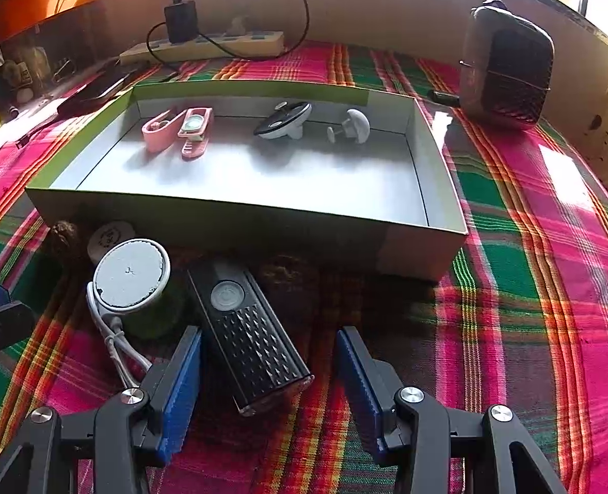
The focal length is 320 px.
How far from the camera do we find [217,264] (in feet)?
0.410

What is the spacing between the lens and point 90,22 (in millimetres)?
393

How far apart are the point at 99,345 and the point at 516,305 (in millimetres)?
212

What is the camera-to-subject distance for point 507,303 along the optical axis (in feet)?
0.475

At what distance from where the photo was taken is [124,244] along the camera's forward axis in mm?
117

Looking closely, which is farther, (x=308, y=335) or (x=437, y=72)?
(x=437, y=72)

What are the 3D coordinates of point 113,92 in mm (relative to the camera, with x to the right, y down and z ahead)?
(-220, -188, 294)

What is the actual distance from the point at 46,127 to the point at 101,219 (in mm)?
254

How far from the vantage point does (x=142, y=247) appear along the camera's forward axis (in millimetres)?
116

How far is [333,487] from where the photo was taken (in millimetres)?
90

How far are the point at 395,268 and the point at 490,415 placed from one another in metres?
0.087

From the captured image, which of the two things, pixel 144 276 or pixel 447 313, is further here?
pixel 447 313

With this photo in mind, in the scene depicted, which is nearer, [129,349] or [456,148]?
[129,349]

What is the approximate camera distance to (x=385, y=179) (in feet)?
0.659

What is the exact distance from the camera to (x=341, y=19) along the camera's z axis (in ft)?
1.406

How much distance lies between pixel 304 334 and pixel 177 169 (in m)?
0.141

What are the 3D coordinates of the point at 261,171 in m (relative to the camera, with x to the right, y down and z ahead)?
(-0.027, -0.048, 0.198)
